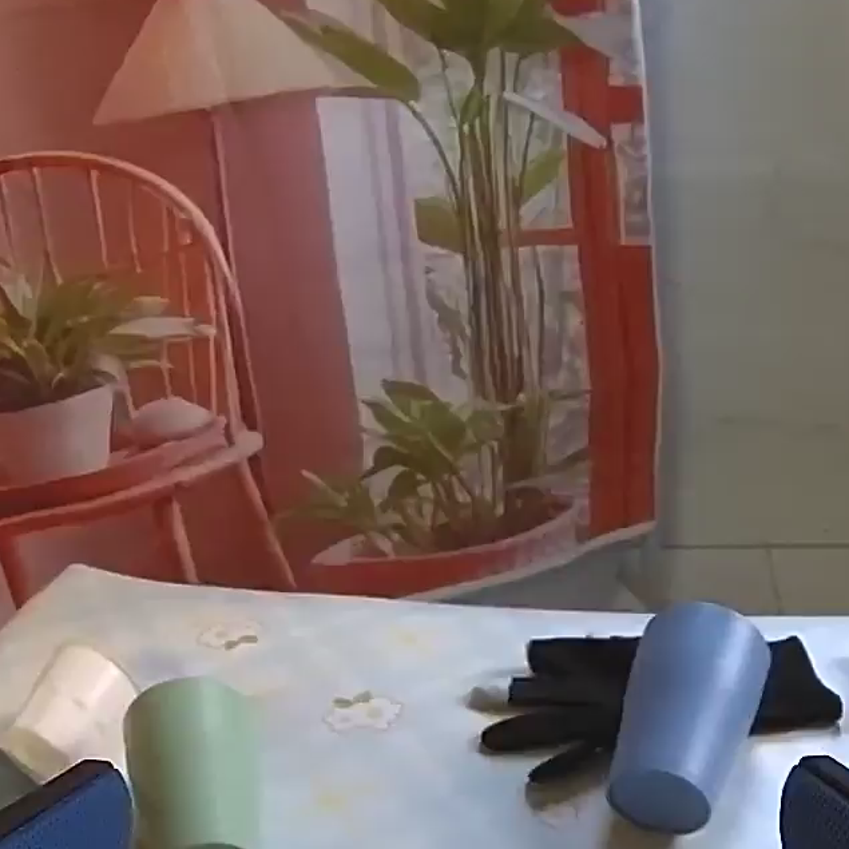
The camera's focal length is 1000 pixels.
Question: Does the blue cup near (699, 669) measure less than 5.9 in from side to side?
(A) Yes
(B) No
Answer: A

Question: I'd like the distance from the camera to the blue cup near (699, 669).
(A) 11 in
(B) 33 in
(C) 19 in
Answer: C

